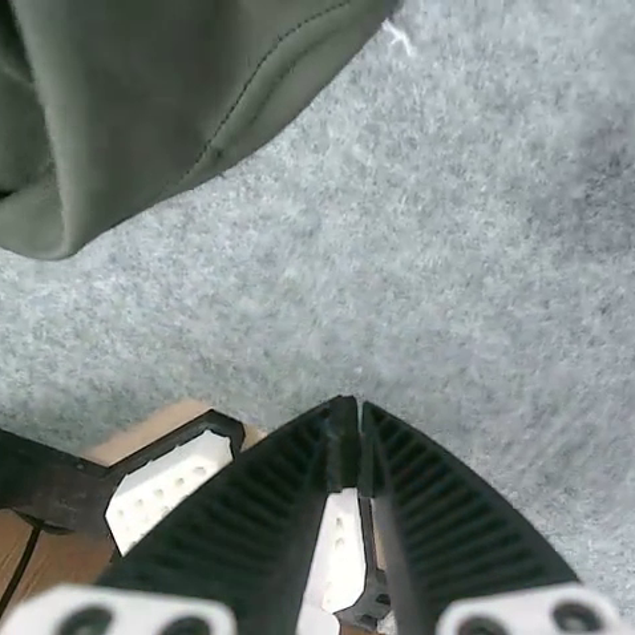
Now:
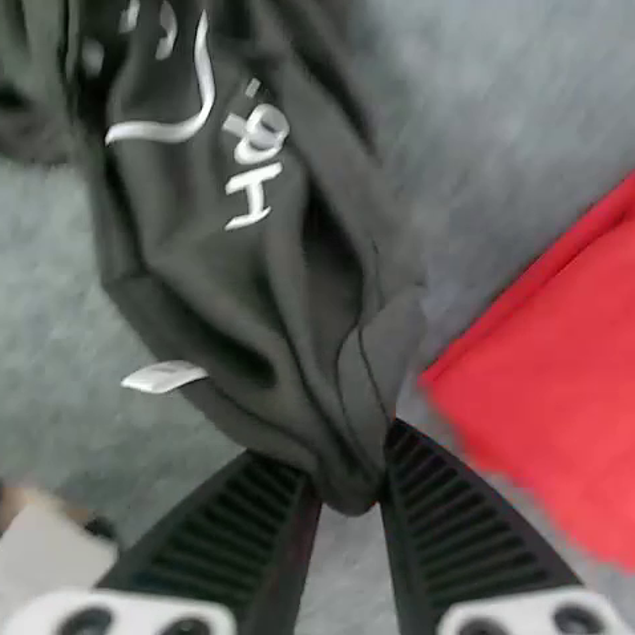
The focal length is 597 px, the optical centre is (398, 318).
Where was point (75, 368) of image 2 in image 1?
[312, 314]
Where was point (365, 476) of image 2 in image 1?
on the gripper
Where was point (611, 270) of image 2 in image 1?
out of view
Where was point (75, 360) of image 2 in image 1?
[311, 306]
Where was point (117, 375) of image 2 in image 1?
[357, 322]
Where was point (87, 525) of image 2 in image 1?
hidden
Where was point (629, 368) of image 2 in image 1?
out of view
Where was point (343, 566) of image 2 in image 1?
[607, 531]
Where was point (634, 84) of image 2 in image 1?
out of view
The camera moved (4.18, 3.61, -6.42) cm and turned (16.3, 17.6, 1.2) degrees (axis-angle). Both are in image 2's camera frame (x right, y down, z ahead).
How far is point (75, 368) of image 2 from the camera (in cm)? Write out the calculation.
Same point in image 1: (312, 314)
Lens distortion: small
Corrected for the turn = (312, 314) rotated by (-16.3, -17.6, -1.2) degrees = (102, 503)
Shift in y = 503 - 368 = 135 px
Pixels from centre = 503 - 318 = 185 px
Depth = (focal length * move down - pixels from centre * move ahead) / shift = (597 * 3.61 - 185 * (-6.42)) / 135 = (2155.17 - (-1187.7)) / 135 = 3342.87 / 135 = 24.8 cm
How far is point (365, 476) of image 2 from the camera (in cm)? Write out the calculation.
Same point in image 1: it moves with the camera, so can't triangulate
Estimated depth ~ 11.9 cm
